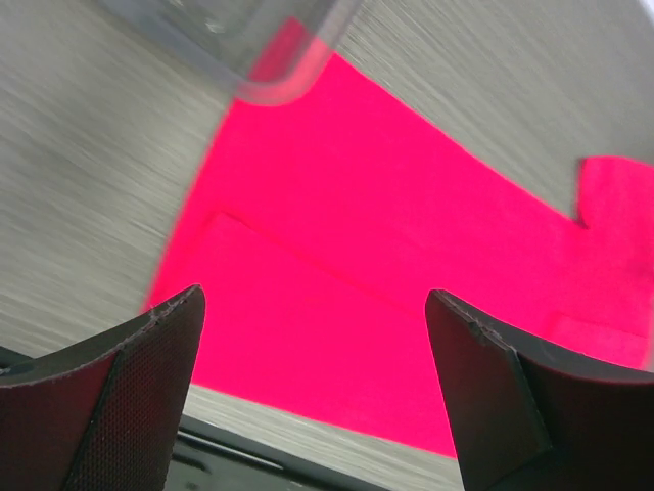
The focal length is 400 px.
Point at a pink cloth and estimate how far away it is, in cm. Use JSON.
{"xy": [334, 209], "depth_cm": 36.9}
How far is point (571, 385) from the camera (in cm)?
6.4
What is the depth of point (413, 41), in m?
0.395
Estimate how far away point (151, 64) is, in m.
0.302
